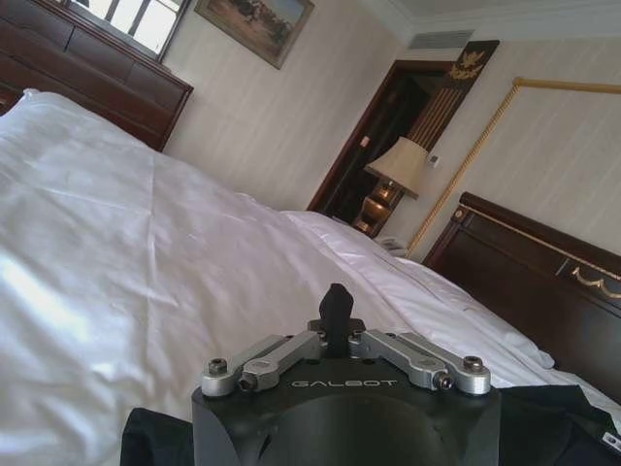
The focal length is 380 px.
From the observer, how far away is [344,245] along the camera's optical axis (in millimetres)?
1512

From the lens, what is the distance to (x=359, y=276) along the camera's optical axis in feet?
4.137

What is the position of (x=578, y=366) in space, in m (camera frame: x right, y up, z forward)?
(1.149, -0.549, 1.642)

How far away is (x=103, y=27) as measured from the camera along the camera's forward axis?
8.690 feet

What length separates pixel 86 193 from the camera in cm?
67.5

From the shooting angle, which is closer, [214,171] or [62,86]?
[62,86]

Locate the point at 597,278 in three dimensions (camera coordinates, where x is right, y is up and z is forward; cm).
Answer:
(126.4, -17.3, 168.8)

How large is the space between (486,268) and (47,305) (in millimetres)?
2135

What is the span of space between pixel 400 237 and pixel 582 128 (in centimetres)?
123.4

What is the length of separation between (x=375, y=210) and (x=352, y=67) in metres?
1.640

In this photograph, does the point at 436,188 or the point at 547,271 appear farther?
the point at 436,188

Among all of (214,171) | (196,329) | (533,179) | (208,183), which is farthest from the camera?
(214,171)

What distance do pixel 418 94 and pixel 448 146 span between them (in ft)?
4.013

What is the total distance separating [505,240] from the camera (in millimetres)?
2090

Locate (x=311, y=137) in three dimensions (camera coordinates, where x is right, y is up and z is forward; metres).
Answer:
(-0.004, 0.973, 3.674)

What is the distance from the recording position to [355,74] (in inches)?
141.55

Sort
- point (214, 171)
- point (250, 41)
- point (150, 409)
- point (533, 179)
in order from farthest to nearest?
point (214, 171) → point (250, 41) → point (533, 179) → point (150, 409)

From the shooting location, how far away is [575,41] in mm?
2230

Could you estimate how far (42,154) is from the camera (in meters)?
0.753

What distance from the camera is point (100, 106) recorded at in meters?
2.503

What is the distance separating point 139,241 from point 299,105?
10.361ft

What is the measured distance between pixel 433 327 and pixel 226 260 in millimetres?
643

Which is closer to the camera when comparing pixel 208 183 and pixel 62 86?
pixel 208 183
